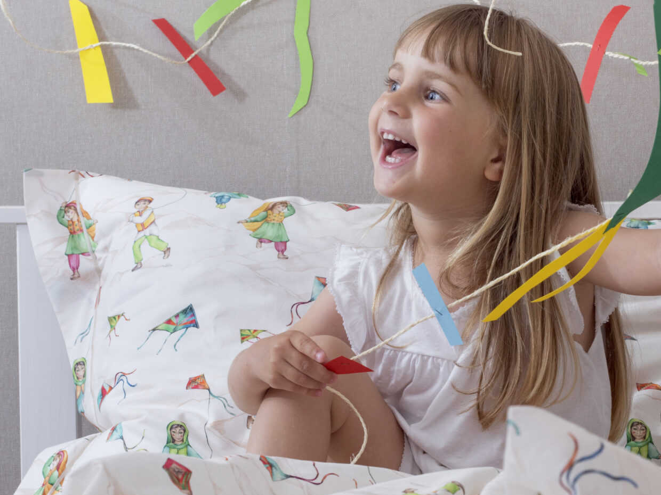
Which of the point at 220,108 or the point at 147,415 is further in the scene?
the point at 220,108

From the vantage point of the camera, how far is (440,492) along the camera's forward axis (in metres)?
0.58

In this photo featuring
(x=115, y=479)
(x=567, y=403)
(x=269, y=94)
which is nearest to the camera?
(x=115, y=479)

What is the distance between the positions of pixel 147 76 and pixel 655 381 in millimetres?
871

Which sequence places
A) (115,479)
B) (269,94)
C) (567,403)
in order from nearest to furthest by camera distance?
(115,479), (567,403), (269,94)

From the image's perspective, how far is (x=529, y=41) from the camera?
3.40 feet

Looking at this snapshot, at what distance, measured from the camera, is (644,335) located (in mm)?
1126

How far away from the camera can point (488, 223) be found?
1.01 m

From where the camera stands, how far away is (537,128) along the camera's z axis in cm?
103

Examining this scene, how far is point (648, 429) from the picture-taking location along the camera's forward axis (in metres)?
1.02

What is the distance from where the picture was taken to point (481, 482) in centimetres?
61

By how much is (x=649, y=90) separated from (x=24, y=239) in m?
0.91

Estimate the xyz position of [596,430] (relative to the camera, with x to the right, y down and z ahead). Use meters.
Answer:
(0.30, 0.21, 1.02)

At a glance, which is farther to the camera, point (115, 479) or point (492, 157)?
point (492, 157)

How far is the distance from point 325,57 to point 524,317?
575 millimetres

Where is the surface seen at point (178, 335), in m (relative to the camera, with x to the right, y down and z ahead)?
(-0.18, 0.11, 1.13)

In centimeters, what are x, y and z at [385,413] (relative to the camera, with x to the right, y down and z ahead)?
(6, 19, 106)

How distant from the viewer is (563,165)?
3.44ft

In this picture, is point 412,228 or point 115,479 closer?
point 115,479

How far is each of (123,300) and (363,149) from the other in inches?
16.7

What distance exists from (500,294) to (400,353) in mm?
147

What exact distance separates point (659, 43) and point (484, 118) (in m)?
0.44

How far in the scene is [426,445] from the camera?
41.6 inches
